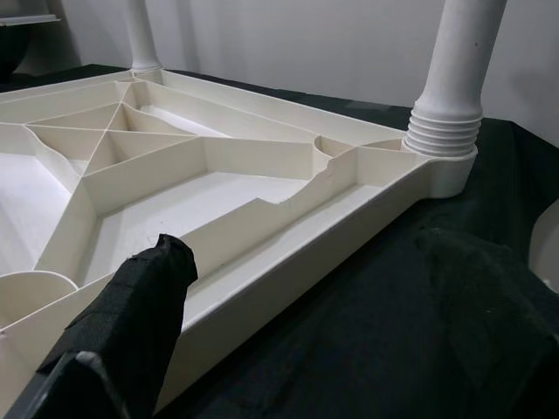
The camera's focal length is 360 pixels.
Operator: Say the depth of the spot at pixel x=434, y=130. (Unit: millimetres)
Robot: approximately 253 mm
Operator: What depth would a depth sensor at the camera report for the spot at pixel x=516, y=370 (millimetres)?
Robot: approximately 64 mm
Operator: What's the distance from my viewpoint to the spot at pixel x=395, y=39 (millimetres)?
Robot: approximately 502 mm
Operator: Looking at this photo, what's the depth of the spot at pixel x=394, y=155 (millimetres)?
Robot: approximately 271 mm
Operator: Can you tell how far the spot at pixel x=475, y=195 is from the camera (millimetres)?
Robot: approximately 281 mm
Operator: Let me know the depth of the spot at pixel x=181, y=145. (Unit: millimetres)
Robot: approximately 290 mm
